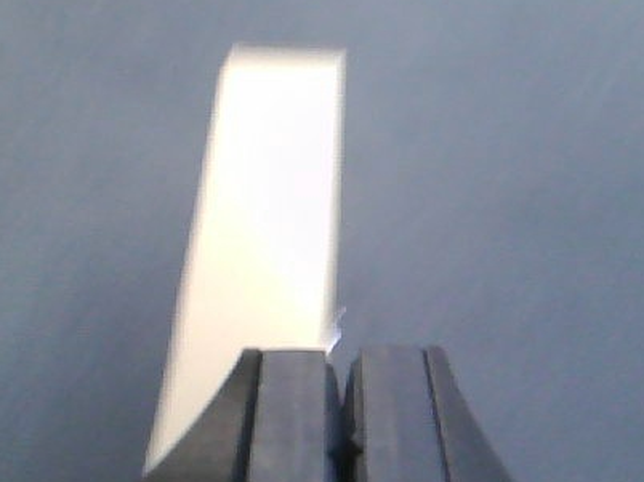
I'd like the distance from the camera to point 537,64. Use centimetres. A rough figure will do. roughly 61 cm
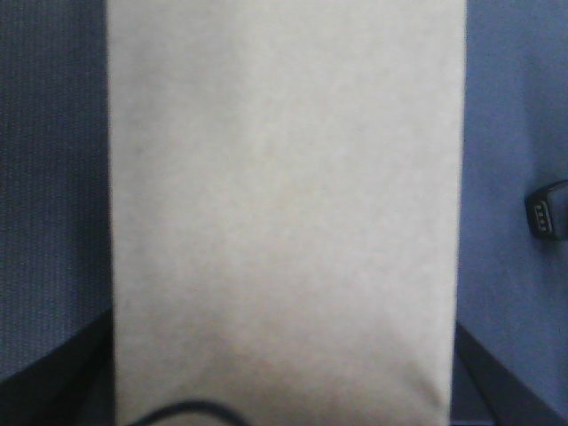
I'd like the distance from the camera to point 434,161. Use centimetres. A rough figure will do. roughly 7 cm
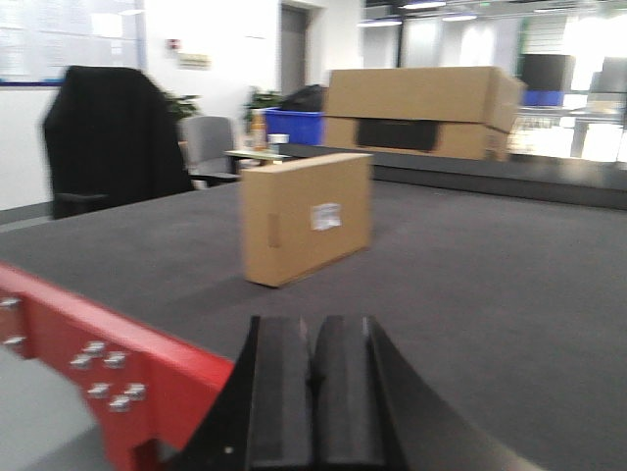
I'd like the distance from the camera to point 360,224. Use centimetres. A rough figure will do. roughly 72 cm
